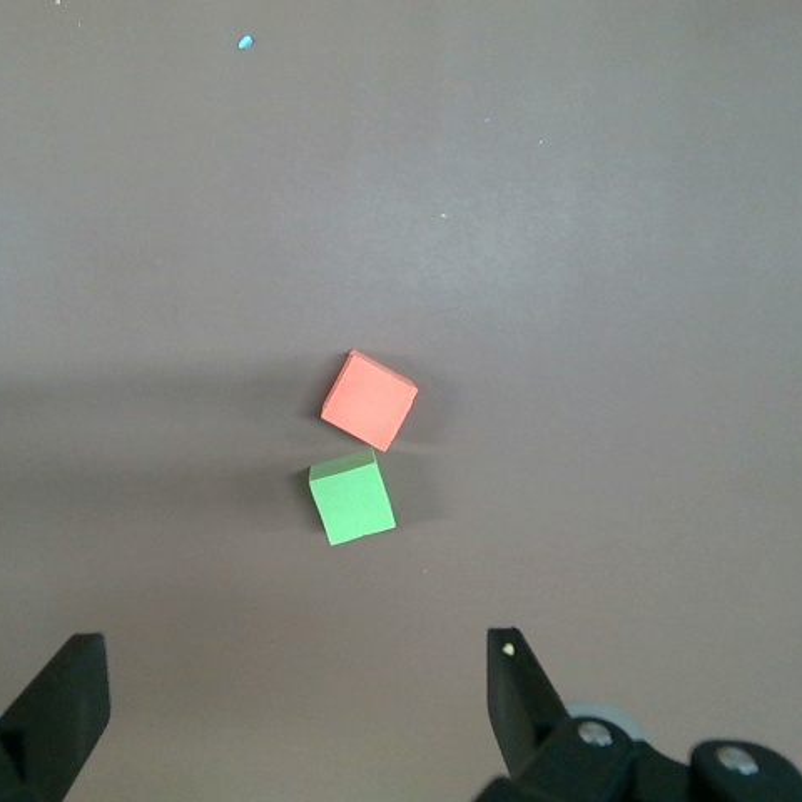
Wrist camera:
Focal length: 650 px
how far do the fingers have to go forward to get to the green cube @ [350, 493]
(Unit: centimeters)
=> Around 37.5 centimeters to go.
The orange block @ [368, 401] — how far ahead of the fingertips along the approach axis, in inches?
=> 14.6 inches from the fingertips.
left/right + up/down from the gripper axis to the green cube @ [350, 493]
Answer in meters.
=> The sideways and vertical offset from the gripper's axis to the green cube @ [350, 493] is 0.021 meters right and 0.059 meters down.
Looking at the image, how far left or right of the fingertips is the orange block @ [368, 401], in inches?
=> Roughly 1.4 inches right for the orange block @ [368, 401].
